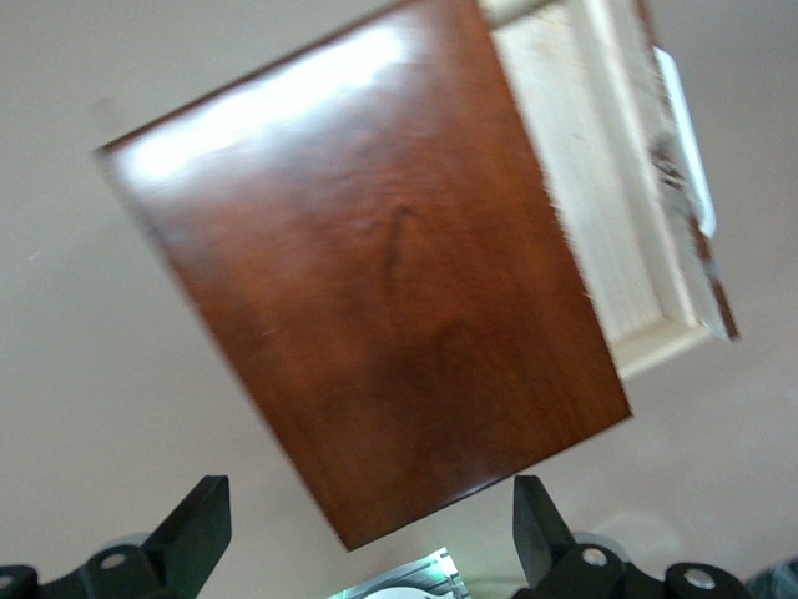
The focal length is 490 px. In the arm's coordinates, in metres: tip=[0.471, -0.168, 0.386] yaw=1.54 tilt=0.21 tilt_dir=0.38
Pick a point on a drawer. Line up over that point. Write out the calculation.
Drawer: pixel (597, 187)
Where the gripper would land: (365, 320)
Offset right in the picture ≈ 0.208 m
Offset up in the picture ≈ 0.082 m
Picture right, in the arm's axes = (cos(yaw), sin(yaw)) = (cos(1.54), sin(1.54)) = (0.031, 1.000)
Picture up, in the arm's axes = (-sin(yaw), cos(yaw)) = (-1.000, 0.031)
Move = offset right × picture right + offset up × picture up = 0.208 × (0.031, 1.000) + 0.082 × (-1.000, 0.031) = (-0.076, 0.211) m
Goal = tip + move = (0.471, -0.168) + (-0.076, 0.211) = (0.395, 0.043) m
Distance to move = √((-0.076)² + 0.211²) = 0.224 m
Lined up before moving (within 0.02 m)? 0.224 ≥ 0.02, so no
